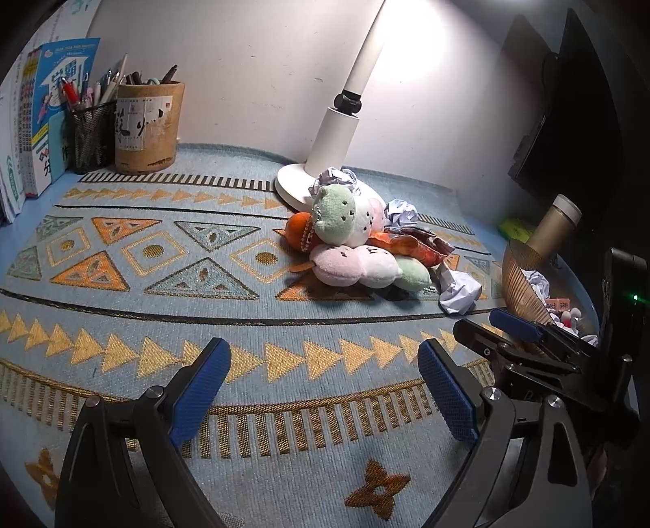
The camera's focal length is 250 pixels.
What is the distance between the orange snack wrapper located at (410, 243) and the orange fruit located at (298, 234), measured point to point? I need it in meters. Just the number. 0.101
So which is further, the ribbed brown bin located at (519, 284) or the spot at (518, 383)? ribbed brown bin located at (519, 284)
Tell me the distance between the camera and the spot at (529, 308). I need it in meters. Just the number. 0.204
Give me the range from the camera to the orange fruit located at (298, 234). I need it in meters. Just the number. 0.215
